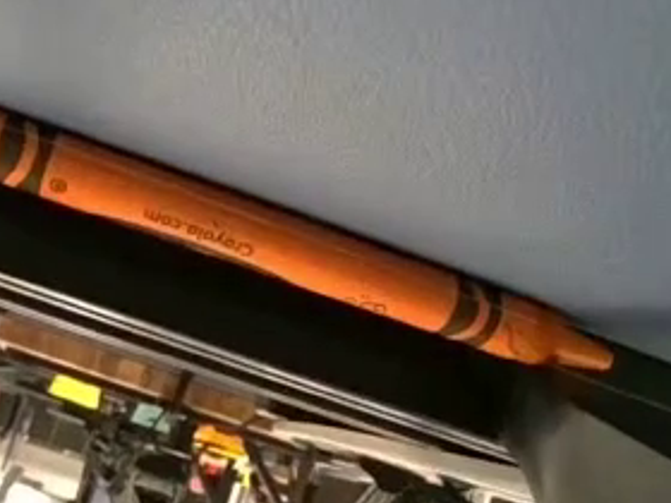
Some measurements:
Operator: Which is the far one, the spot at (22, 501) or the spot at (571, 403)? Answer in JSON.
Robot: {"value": "spot at (22, 501)"}
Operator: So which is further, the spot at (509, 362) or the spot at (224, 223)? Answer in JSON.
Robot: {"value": "spot at (509, 362)"}
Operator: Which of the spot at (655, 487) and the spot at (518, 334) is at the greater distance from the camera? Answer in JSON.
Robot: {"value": "spot at (518, 334)"}
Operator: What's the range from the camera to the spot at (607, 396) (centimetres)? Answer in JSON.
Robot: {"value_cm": 10.8}
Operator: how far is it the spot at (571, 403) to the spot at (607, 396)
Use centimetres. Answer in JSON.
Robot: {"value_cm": 1.1}
